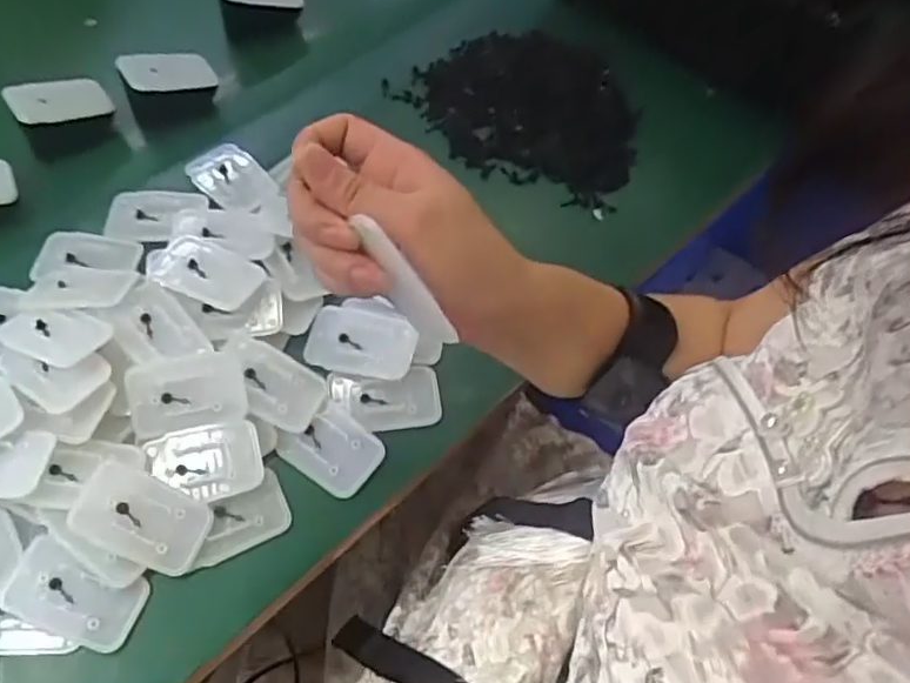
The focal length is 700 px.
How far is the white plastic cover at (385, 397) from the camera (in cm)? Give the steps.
Opposite edges: (331, 401), (439, 392)
True span ~ 7.0 cm
Span in pixels = sqrt((439 - 331)**2 + (401 - 392)**2) = 108 px
Distance from the camera = focal length * true span / span in pixels = 700 * 7.0 / 108 = 45.4 cm
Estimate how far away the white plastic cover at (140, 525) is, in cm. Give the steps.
Opposite edges: (81, 487), (201, 548)
True span ~ 7.6 cm
Span in pixels = sqrt((201 - 81)**2 + (548 - 487)**2) = 135 px
Distance from the camera = focal length * true span / span in pixels = 700 * 7.6 / 135 = 39.4 cm
